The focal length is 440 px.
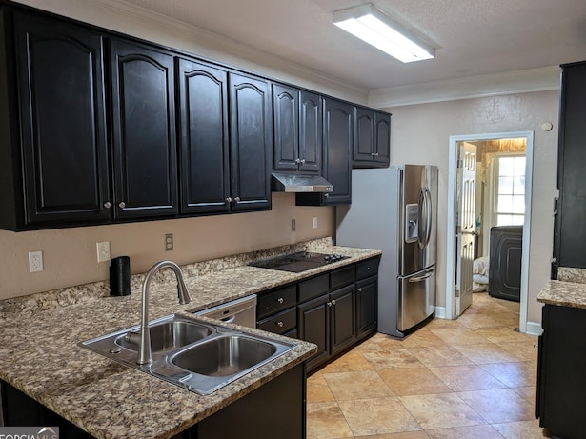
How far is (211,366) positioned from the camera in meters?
1.88

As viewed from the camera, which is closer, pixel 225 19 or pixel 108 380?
pixel 108 380

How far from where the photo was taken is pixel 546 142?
417 centimetres

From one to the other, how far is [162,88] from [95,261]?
1.09 metres

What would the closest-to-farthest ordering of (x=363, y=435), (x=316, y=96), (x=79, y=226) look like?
(x=79, y=226), (x=363, y=435), (x=316, y=96)

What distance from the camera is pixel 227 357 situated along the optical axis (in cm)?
190

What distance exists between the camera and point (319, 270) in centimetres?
341

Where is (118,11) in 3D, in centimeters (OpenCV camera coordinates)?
(-104, -124, 262)

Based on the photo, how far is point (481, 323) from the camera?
472 centimetres

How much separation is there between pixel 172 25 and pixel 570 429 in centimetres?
348

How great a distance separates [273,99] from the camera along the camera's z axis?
3.30 metres

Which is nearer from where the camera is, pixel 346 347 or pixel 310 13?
pixel 310 13

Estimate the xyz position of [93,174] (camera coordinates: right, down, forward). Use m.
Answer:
(-0.99, -0.22, 2.19)

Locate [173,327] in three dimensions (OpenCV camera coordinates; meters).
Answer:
(-0.58, 0.52, 2.12)

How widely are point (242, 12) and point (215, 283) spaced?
176 cm

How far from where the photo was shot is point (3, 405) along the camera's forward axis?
191cm

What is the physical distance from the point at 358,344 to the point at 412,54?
8.47 feet

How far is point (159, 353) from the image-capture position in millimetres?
1751

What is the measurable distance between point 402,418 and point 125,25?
3.04 metres

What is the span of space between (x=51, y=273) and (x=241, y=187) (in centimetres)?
127

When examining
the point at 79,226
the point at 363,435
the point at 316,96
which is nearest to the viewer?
the point at 79,226

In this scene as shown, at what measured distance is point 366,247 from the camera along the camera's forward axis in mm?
4374

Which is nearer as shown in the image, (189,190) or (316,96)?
(189,190)
